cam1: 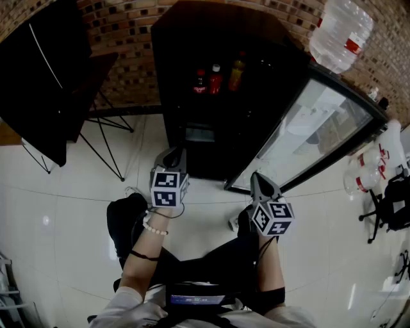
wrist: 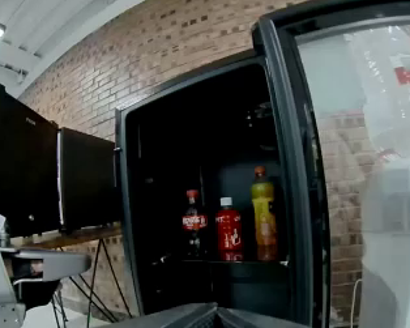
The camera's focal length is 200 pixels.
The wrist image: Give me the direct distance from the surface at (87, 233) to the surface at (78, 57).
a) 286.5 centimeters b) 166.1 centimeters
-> b)
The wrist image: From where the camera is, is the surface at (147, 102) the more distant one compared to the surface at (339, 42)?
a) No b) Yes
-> b)
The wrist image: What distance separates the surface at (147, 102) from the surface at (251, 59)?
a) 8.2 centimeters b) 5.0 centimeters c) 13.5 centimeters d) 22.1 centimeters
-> d)
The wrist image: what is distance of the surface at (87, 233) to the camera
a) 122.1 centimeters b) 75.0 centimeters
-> b)
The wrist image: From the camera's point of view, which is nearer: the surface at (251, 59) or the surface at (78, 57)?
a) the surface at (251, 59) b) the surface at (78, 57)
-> a)
